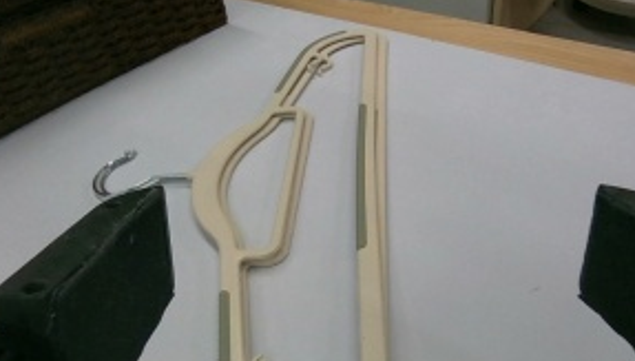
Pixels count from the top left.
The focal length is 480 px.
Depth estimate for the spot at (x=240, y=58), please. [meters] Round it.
0.48 meters.
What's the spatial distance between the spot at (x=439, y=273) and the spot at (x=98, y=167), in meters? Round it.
0.27 meters.
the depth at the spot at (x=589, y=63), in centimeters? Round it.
43 centimeters.
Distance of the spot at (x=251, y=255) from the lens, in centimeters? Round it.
27 centimeters.
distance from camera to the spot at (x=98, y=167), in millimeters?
373 millimeters.
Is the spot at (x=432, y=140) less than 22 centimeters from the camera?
No.
